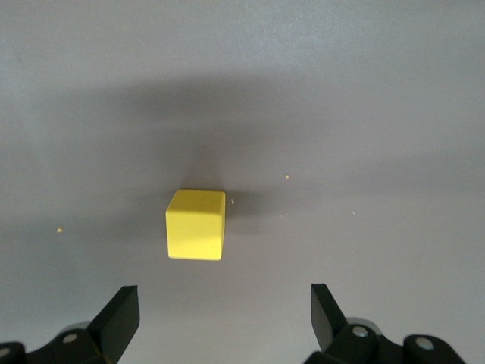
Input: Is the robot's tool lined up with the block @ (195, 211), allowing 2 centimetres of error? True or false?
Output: False
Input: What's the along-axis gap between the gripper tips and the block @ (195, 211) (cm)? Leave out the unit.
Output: 9.6
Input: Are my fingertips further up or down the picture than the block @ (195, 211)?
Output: Down
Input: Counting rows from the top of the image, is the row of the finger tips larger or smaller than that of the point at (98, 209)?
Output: Larger
